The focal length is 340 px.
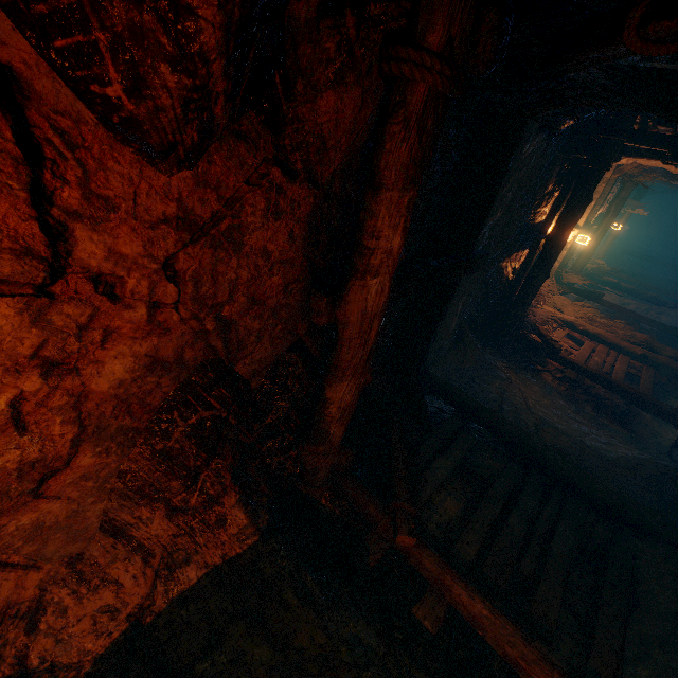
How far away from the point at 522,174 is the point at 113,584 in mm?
7327

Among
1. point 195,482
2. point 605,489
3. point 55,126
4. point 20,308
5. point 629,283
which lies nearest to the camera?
point 55,126

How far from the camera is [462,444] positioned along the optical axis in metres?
4.88

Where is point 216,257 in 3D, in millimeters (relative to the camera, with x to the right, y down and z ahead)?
(-833, -551, 2307)

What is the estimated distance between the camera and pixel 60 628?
2.54 metres

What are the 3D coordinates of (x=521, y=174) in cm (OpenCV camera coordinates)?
(298, -268, 552)

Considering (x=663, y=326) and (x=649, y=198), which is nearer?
(x=663, y=326)

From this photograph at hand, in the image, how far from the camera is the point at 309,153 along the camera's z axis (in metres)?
2.24

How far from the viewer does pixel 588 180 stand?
19.9ft

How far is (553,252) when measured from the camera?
22.4ft

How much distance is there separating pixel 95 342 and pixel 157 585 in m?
2.22

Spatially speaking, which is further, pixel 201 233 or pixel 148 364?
pixel 148 364

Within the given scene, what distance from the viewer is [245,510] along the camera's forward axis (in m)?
3.07

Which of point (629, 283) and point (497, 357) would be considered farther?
point (629, 283)

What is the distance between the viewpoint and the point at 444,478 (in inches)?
170

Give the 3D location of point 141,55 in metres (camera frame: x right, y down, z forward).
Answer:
(-0.79, -1.13, 1.36)

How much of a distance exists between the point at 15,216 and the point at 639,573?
245 inches

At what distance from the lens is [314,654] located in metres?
2.72

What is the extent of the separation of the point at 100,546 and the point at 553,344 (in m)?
8.41

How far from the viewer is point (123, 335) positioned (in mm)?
2172

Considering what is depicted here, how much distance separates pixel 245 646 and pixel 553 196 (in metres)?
8.91

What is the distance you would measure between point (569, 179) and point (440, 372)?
15.3ft

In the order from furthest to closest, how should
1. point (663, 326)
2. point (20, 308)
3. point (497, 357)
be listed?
point (663, 326)
point (497, 357)
point (20, 308)
